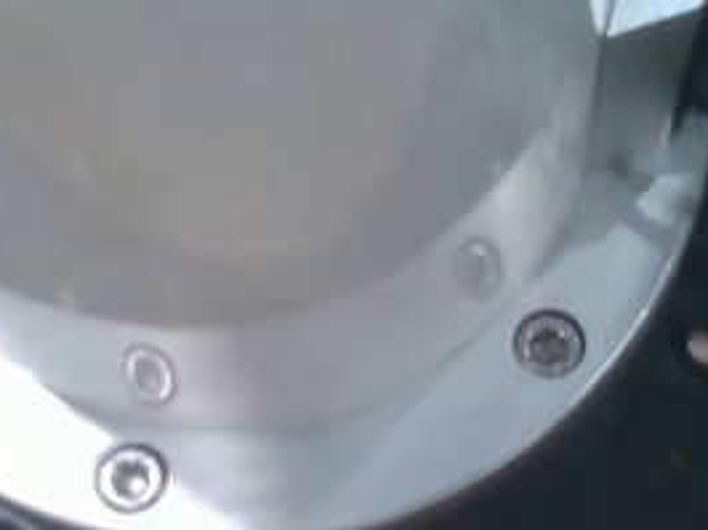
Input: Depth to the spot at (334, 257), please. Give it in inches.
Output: The camera is 6.3 inches from the spot at (334, 257).
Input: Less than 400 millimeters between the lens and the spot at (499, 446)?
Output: Yep.
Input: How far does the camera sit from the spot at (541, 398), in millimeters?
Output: 197 millimeters or so.
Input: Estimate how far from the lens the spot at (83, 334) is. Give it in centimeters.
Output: Depth: 18.6 centimeters.
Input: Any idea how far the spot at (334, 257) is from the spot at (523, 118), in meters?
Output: It's about 0.023 meters.
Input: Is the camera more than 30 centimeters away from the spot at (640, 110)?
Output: Nope.
